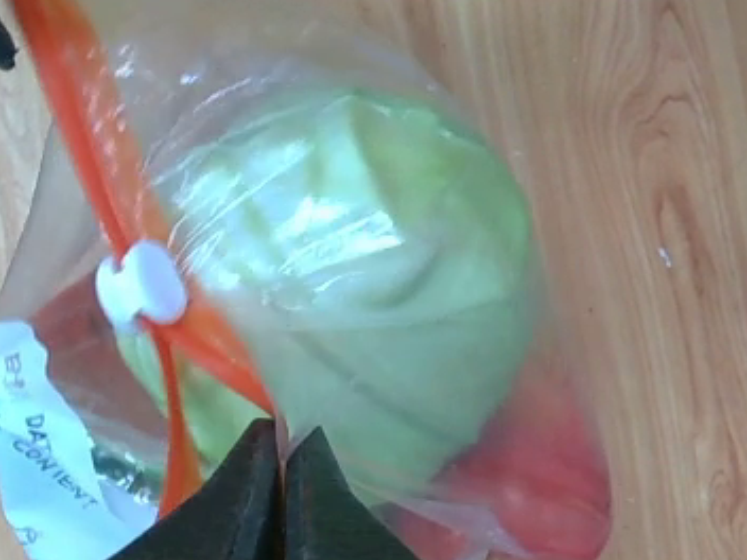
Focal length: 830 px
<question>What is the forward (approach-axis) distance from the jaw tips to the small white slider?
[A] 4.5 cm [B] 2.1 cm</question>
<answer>[B] 2.1 cm</answer>
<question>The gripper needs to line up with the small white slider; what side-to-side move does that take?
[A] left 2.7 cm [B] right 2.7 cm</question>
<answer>[A] left 2.7 cm</answer>
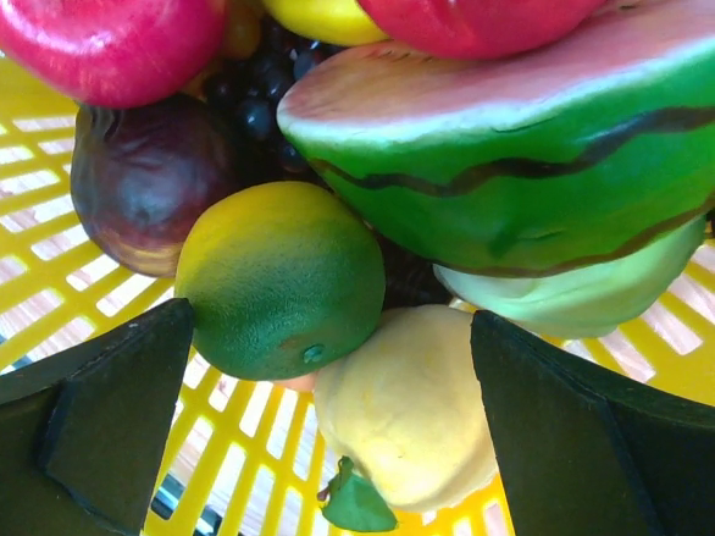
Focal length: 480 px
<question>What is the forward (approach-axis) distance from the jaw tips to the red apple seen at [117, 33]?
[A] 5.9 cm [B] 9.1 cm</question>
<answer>[A] 5.9 cm</answer>
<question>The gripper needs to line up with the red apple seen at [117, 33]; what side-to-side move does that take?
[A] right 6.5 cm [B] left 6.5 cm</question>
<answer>[B] left 6.5 cm</answer>
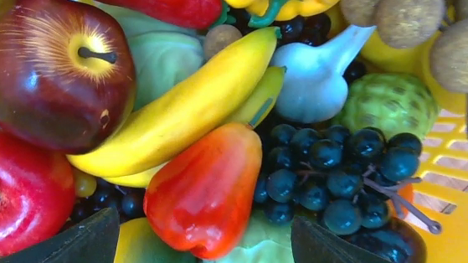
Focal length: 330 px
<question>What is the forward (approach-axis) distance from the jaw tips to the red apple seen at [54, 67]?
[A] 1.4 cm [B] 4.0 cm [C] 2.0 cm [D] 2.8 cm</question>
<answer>[B] 4.0 cm</answer>
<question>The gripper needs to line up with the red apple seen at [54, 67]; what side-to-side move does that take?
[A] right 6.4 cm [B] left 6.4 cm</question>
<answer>[B] left 6.4 cm</answer>
